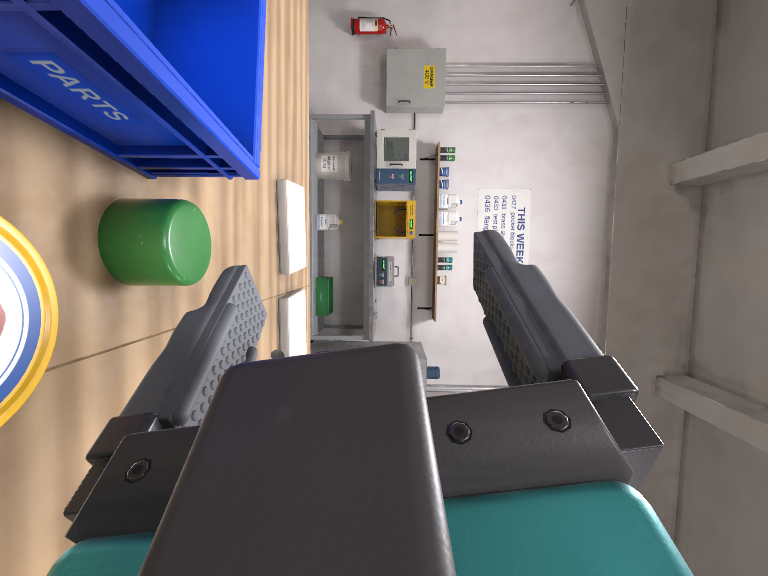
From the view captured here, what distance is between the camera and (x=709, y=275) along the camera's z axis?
398.7 cm

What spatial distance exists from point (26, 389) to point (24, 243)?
75 mm

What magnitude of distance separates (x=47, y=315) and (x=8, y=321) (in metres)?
0.020

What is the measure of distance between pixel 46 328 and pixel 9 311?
0.022 metres

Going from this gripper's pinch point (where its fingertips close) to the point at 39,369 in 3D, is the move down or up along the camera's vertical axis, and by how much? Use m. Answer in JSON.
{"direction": "down", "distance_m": 0.049}

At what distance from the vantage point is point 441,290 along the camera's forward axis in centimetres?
434.9

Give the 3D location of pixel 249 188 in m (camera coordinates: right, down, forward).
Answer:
(-0.183, -0.135, 0.489)

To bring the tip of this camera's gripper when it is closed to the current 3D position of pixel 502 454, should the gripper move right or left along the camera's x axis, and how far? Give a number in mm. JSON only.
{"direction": "right", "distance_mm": 29}

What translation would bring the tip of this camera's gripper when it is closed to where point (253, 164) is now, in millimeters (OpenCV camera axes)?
(-89, -87, 113)

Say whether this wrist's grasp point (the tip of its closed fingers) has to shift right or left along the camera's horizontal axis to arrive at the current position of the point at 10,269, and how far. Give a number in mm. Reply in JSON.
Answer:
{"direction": "left", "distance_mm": 175}

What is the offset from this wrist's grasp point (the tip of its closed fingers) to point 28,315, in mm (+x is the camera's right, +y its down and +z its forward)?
(-175, 20, 28)

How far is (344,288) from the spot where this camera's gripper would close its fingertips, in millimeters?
4245

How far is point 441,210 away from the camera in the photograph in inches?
168.20

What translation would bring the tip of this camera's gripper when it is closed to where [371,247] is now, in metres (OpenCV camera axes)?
(-0.117, -0.400, 3.453)

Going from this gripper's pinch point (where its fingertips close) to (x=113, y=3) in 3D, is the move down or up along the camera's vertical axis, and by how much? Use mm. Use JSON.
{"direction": "up", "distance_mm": 101}

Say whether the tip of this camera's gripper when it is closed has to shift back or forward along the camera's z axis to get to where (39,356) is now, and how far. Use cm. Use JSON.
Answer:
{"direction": "forward", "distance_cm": 3.4}

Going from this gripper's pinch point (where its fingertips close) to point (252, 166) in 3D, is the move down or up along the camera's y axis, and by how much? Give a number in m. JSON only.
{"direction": "up", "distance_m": 0.085}

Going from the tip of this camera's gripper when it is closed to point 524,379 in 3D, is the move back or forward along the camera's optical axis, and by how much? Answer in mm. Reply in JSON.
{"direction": "back", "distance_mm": 53}

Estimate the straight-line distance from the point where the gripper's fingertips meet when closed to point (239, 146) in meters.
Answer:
0.156

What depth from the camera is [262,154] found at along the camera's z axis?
53.6cm
